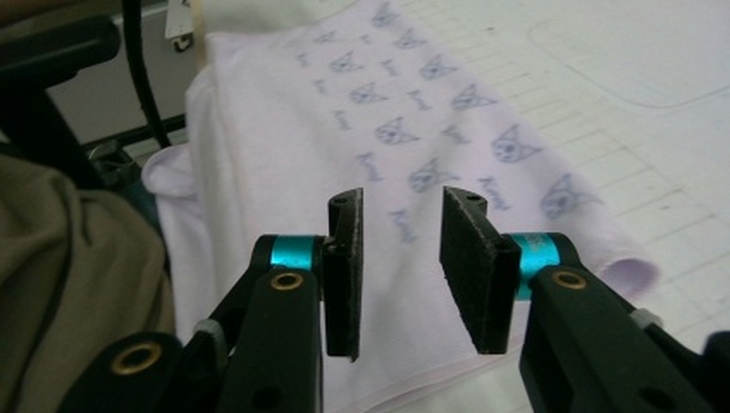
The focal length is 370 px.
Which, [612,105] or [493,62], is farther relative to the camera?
[493,62]

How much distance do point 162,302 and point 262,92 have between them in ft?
0.63

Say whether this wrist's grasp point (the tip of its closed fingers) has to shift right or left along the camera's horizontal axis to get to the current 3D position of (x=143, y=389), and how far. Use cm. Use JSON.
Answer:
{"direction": "left", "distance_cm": 3.8}

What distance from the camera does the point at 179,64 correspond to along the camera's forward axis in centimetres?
163.3

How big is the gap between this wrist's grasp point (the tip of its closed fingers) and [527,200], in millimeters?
130

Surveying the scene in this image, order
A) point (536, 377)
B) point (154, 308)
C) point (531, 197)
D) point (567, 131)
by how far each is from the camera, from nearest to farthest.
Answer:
point (536, 377), point (531, 197), point (567, 131), point (154, 308)

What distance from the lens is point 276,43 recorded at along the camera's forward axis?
0.38 meters

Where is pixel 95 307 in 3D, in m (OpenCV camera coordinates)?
(-0.184, 0.068, 0.254)

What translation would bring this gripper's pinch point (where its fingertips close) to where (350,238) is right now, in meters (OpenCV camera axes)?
(-0.012, -0.001, -0.030)

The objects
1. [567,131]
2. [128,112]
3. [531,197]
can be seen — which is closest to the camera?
[531,197]

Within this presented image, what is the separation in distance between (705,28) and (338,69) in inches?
11.56

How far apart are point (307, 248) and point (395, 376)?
104mm

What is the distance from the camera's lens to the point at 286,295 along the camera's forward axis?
0.07 m

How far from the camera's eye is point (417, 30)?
1.168 ft

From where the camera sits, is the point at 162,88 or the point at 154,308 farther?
the point at 162,88

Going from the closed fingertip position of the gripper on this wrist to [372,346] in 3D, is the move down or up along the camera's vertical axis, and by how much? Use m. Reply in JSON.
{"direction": "down", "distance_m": 0.055}

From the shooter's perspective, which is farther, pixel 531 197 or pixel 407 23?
pixel 407 23

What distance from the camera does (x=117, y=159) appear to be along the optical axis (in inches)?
44.30

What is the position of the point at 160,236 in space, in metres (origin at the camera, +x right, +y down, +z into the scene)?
(-0.191, 0.028, 0.351)

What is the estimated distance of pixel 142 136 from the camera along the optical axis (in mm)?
1347

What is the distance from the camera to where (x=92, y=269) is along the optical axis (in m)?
0.27

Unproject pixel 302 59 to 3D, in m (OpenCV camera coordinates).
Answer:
(-0.058, -0.140, 0.353)

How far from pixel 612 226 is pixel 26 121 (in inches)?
21.11

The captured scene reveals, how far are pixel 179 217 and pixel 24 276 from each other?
0.411ft

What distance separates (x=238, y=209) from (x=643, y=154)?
25.1cm

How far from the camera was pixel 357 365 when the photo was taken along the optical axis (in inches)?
6.53

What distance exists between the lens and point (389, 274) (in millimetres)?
193
